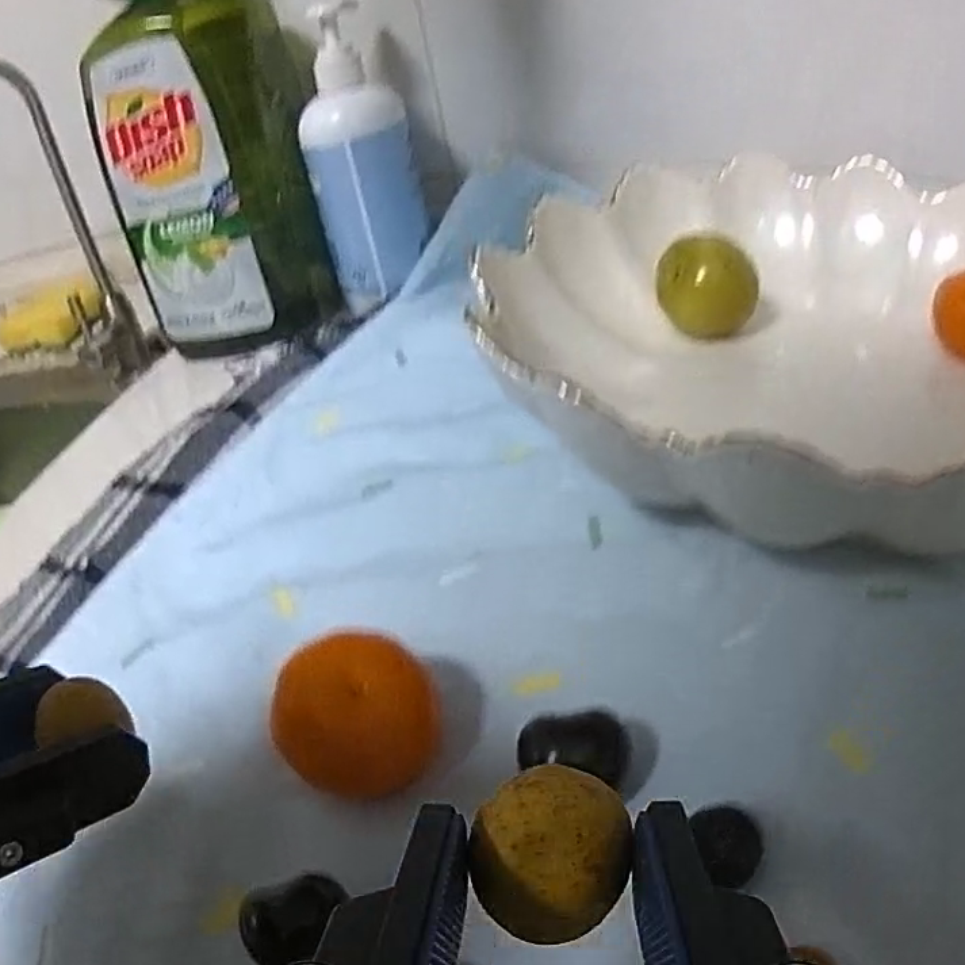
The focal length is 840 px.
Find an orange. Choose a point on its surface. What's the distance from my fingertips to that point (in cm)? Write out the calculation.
Where the fingertips would meet: pixel (556, 829), depth ≈ 12.9 cm
Orange: pixel (352, 717), depth ≈ 20.6 cm
Ahead = object depth − fingertip depth = 20.6 − 12.9 = 7.7 cm
Right of the fingertips ≈ -5.1 cm
Down from the fingertips ≈ -0.7 cm
Distance = √(ahead² + right² + down²) = √(7.7² + (-5.1)² + (-0.7)²) = 9.3 cm
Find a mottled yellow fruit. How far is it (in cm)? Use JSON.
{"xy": [555, 839], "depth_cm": 11.3}
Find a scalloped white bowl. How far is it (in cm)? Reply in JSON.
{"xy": [834, 417], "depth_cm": 31.4}
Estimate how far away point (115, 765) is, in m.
0.143
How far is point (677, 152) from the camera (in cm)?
40.9
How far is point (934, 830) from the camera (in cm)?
18.9
